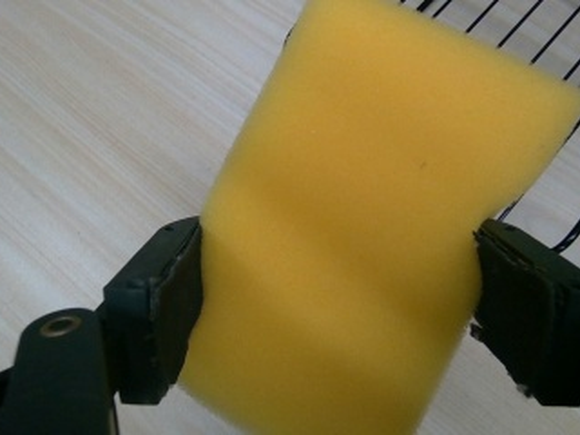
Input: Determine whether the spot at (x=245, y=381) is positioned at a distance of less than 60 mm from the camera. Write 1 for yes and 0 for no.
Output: 0
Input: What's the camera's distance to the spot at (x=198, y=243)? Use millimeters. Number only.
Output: 93
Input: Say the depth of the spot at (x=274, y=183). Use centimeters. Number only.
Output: 9.2
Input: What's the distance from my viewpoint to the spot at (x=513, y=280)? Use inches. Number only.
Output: 3.0
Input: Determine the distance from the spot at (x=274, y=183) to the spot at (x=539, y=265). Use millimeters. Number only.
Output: 56
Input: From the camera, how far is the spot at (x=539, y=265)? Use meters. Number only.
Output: 0.072
